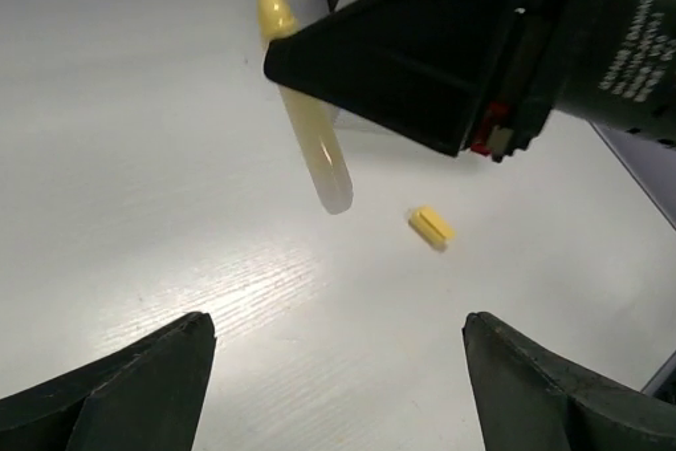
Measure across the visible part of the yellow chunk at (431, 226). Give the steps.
Actual span ≈ 4.5 cm
Edge pixels: (414, 209), (446, 241)
Span in the image = √((446 − 414)² + (241 − 209)²) = 45 px
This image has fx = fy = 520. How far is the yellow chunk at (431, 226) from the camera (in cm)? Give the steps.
Distance from the camera = focal length × actual span / span in the image = 520 × 4.5 / 45 = 52.0 cm
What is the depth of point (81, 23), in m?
0.467
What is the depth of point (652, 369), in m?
0.565
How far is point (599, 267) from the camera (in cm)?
60.6
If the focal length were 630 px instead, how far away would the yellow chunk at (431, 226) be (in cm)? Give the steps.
Distance from the camera = focal length × actual span / span in the image = 630 × 4.5 / 45 = 63.0 cm
